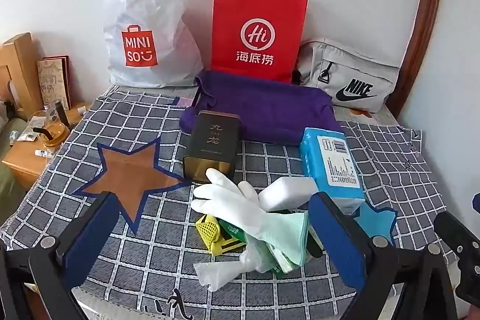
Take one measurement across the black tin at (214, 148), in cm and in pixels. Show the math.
Actual size ≈ 7.6 cm
Edge pixels: (188, 144), (237, 152)
Apparent size = √((237 − 188)² + (152 − 144)²) = 50 px
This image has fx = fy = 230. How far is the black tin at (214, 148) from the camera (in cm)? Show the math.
Distance from the camera = focal length × actual size ÷ apparent size = 230 × 7.6 ÷ 50 = 35.0 cm
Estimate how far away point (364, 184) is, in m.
0.380
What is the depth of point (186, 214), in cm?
31.7
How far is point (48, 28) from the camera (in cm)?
62.4
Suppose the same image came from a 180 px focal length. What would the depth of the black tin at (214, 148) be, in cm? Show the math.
Distance from the camera = focal length × actual size ÷ apparent size = 180 × 7.6 ÷ 50 = 27.4 cm
